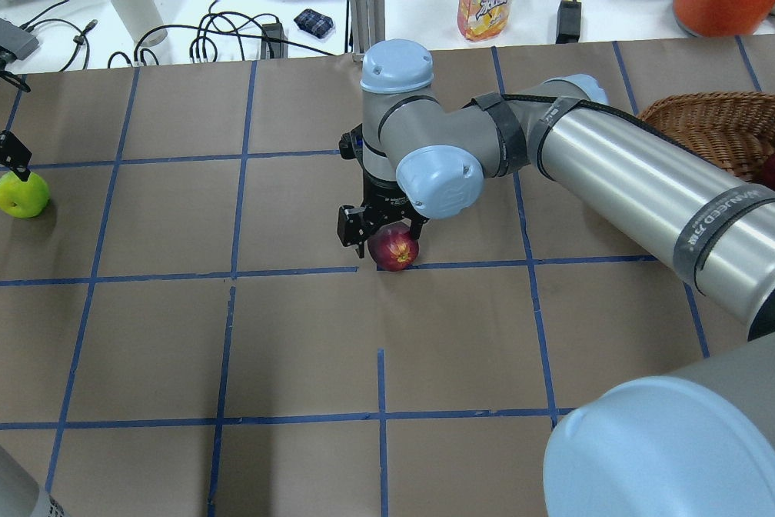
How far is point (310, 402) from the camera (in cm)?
79.8
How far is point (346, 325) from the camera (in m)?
0.84
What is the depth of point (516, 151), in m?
0.53
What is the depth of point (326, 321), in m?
0.85
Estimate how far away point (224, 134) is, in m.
1.03
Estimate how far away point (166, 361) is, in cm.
83.6
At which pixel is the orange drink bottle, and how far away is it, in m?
(477, 21), 1.148 m
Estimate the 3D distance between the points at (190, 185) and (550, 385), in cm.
70.4
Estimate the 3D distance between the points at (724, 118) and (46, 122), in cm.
125.4
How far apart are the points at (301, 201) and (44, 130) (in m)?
0.55
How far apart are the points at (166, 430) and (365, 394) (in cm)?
30.0
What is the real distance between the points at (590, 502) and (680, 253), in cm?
20.6
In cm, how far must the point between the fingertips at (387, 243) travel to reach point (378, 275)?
7.2
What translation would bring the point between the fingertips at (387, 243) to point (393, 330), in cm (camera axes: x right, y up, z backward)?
1.0, -13.5, -1.2
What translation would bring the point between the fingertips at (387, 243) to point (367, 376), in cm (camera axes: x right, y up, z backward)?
-3.1, -20.2, 1.4
